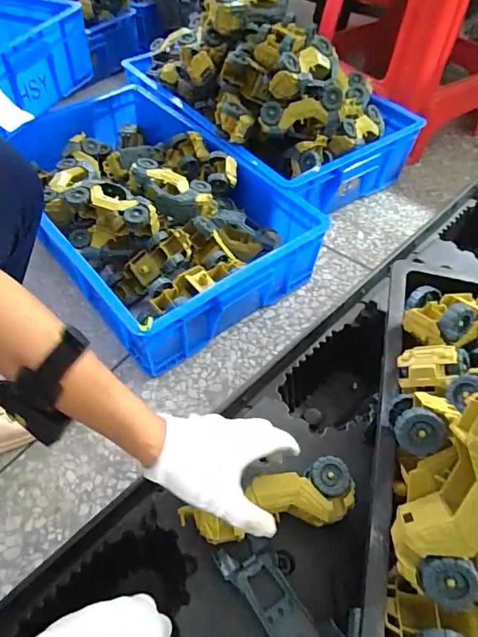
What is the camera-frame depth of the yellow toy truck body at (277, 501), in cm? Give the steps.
Edge pixels: (182, 525), (351, 477)
Real size parallel to the image plane: about 17.4 cm
Size in pixels = sqrt((351 - 182)^2 + (525 - 477)^2) = 176 px
Focal length: about 430 px
Distance = focal length * real size / size in pixels = 430 * 17.4 / 176 = 42.5 cm
